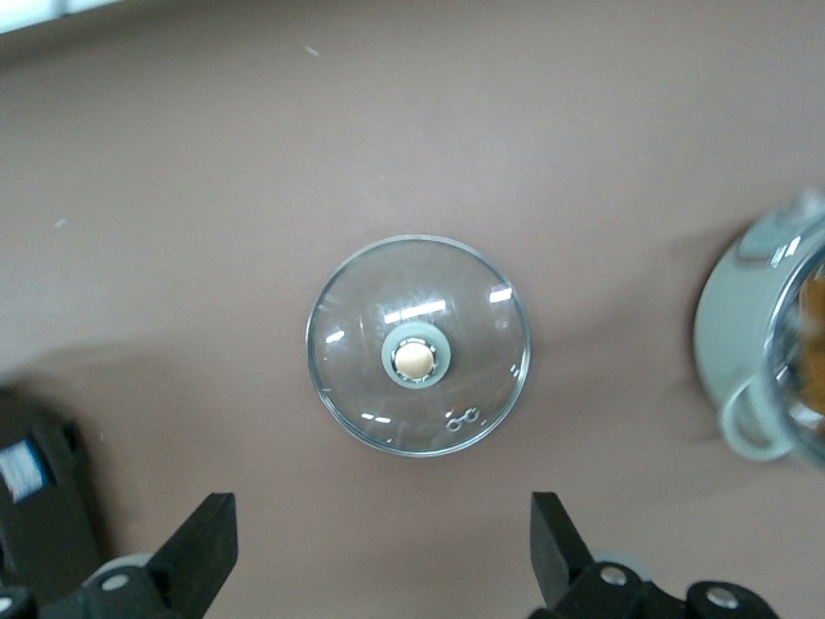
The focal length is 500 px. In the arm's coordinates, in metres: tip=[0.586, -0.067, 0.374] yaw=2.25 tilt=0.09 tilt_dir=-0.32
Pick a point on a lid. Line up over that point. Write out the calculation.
Lid: at (419, 332)
Where the gripper would land: (431, 329)
Offset right in the picture: about -0.012 m
Offset up in the picture: about -0.002 m
Picture right, in the arm's axes = (cos(yaw), sin(yaw)) = (cos(2.25), sin(2.25)) = (-0.628, 0.778)
Picture up, in the arm's axes = (-sin(yaw), cos(yaw)) = (-0.778, -0.628)
Move = offset right * picture right + offset up * picture up = -0.012 * (-0.628, 0.778) + (-0.002) * (-0.778, -0.628) = (0.009, -0.008) m
New position = tip + move = (0.586, -0.067) + (0.009, -0.008) = (0.595, -0.075) m
Length of the move = sqrt(0.009^2 + (-0.008)^2) = 0.012 m
Lined up to begin with (within 0.02 m)? 0.012 < 0.02, so yes
